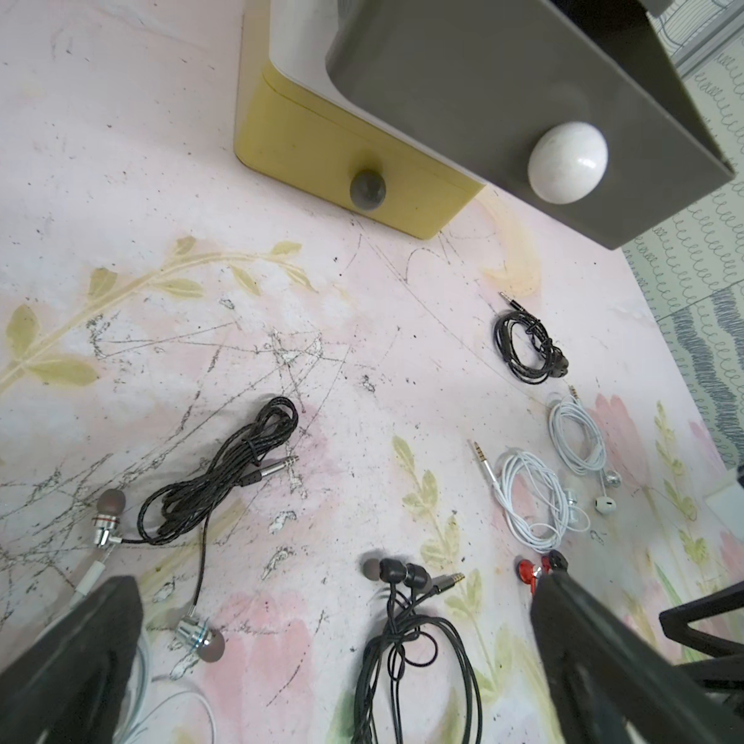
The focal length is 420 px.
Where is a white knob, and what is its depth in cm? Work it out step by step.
Location: (570, 156)
Opposite edges: (542, 137), (593, 188)
Span in pixels = √((593 − 542)² + (188 − 137)²) = 72 px
True span ≈ 2.8 cm
Depth = focal length × true span / span in pixels = 420 × 2.8 / 72 = 16.3 cm
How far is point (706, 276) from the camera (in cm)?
65.2
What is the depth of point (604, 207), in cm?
21.3
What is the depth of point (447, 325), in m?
0.377
